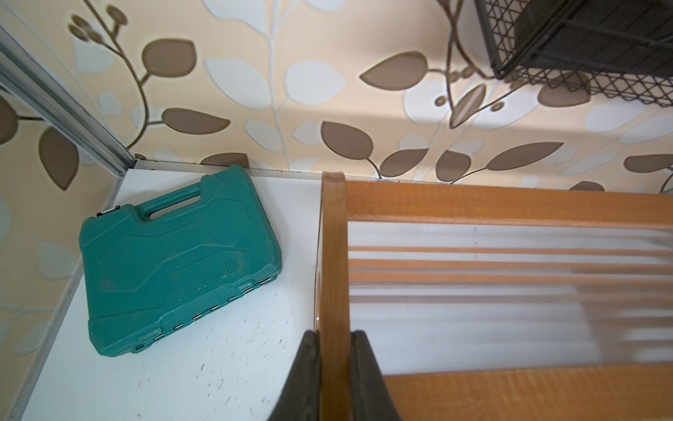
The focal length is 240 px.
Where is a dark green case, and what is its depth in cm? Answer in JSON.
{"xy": [171, 266], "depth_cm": 32.4}
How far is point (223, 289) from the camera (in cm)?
32.4
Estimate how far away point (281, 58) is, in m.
0.29
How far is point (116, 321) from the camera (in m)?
0.29
